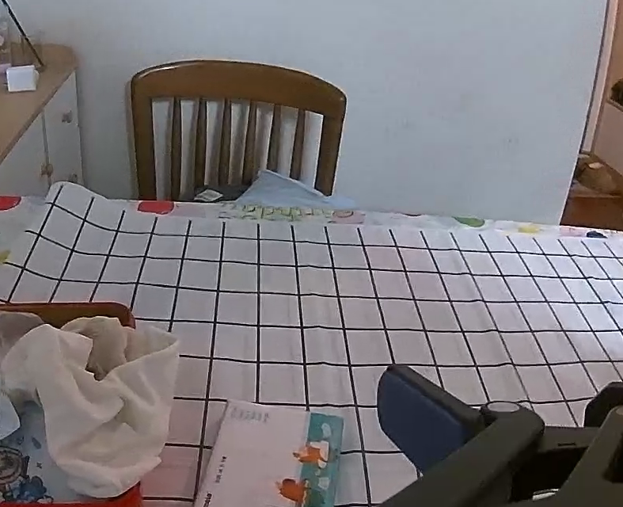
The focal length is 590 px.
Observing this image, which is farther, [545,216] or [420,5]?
[545,216]

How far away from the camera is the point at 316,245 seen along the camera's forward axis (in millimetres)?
651

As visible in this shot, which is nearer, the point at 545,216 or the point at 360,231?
the point at 360,231

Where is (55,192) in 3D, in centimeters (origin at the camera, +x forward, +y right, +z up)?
(61.2, -28.1, 6.7)

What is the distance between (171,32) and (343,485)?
3.527ft

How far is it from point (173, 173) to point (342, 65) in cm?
45.5

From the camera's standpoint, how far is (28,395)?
29.7 cm

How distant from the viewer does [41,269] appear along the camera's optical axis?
53.8 centimetres

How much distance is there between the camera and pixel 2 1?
1.066 meters

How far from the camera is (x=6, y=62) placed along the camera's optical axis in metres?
1.037

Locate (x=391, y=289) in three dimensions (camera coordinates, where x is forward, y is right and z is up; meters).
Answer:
(0.594, 0.081, -0.036)

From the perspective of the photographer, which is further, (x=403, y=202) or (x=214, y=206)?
(x=403, y=202)

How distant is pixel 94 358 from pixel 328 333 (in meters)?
0.228

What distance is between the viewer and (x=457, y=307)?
579mm

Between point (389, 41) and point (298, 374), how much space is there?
100.4 centimetres

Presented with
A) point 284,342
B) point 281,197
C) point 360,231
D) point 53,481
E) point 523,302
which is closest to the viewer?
point 53,481

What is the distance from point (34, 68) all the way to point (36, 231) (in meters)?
0.568

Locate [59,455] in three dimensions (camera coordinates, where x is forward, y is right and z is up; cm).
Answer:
(27.8, -12.7, -10.8)

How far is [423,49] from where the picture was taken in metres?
1.301

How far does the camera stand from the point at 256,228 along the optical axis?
0.663 m

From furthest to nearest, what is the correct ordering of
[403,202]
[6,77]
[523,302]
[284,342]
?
[403,202] > [6,77] > [523,302] > [284,342]

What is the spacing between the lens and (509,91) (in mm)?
1387

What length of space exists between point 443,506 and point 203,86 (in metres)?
1.209
